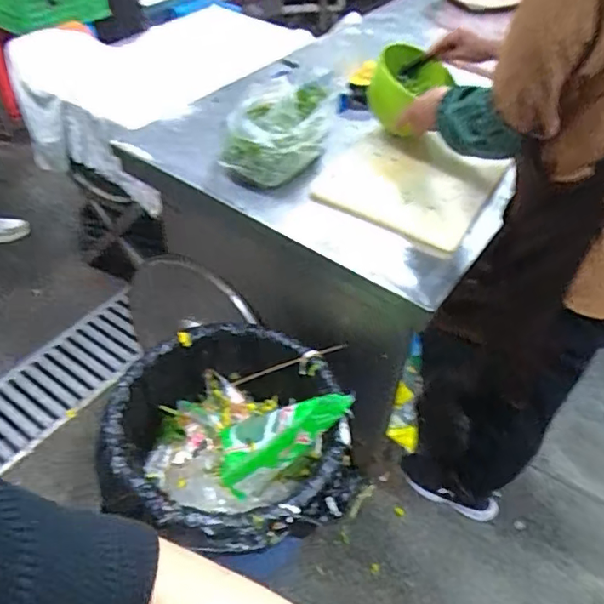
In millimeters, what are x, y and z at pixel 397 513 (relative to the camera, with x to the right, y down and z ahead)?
(253, 558, 1449)

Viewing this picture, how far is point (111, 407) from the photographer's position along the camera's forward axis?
3.499ft

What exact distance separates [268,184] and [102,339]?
3.332ft

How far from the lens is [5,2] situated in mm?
2132

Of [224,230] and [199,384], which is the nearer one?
[224,230]

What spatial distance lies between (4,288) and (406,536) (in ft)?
5.11

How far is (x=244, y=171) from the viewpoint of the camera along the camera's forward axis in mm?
1068

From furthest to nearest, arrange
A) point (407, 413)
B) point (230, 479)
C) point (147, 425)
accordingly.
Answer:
point (407, 413) > point (147, 425) > point (230, 479)

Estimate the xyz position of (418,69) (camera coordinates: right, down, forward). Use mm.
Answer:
(248, -494, 1178)

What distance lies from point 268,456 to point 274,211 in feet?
1.50

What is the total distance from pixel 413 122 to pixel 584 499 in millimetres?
1093

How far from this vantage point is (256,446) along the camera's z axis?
1049 millimetres

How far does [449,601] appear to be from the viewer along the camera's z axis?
1284 mm

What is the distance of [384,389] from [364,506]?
46.9 cm

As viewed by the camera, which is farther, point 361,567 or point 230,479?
point 361,567

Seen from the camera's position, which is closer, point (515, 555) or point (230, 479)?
point (230, 479)

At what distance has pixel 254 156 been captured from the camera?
104.6 cm

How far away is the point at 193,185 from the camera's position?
1.11 m

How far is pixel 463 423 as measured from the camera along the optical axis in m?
1.50

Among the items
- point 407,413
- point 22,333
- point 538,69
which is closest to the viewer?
point 538,69

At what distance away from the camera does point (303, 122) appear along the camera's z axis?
101.3 centimetres

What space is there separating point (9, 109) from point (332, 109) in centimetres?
202.7

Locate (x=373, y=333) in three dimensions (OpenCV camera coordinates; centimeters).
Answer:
(14.2, 6.4, 110.1)
